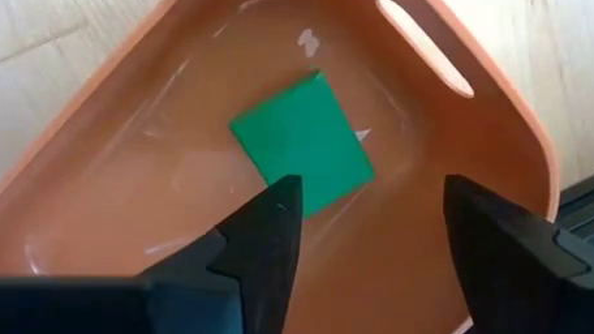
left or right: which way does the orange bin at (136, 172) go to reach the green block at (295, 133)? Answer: right
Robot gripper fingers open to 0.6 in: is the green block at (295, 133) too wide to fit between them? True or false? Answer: true
